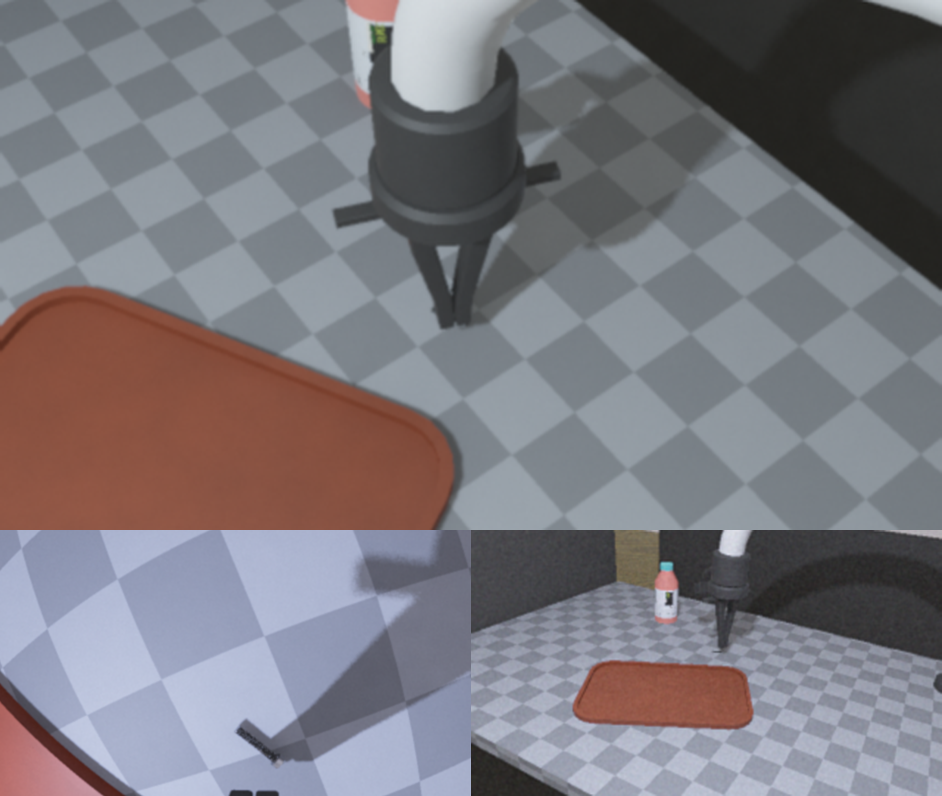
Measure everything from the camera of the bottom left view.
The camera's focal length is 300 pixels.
Depth reading at point (x=382, y=736)? Round it.
Answer: 12 cm
Depth reading at the bolt at (x=261, y=747)? Round it.
Answer: 12 cm
Depth reading at point (x=260, y=772)? Round it.
Answer: 13 cm
Depth reading at point (x=112, y=661)? Round it.
Answer: 13 cm
Depth reading at point (x=77, y=747)? Round it.
Answer: 14 cm
